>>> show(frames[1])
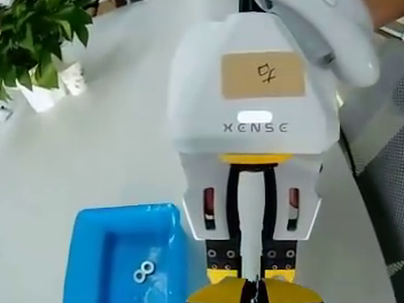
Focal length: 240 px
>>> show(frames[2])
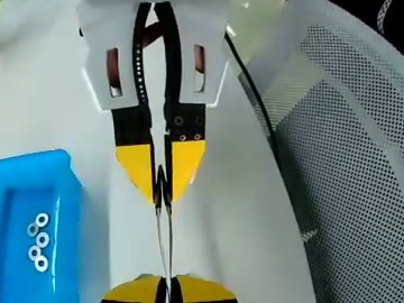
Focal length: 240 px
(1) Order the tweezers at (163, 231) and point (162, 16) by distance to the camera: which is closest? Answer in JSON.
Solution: {"value": "point (162, 16)"}
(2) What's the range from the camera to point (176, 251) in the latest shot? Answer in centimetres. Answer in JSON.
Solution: {"value_cm": 18.9}
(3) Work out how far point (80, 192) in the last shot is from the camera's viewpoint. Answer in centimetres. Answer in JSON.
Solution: {"value_cm": 20.7}
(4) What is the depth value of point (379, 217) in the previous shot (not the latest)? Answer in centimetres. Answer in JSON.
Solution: {"value_cm": 23.5}
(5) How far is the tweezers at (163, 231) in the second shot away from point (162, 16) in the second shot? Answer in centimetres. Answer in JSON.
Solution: {"value_cm": 16.9}
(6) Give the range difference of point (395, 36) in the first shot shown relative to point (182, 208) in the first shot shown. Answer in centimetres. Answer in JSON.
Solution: {"value_cm": 99.8}
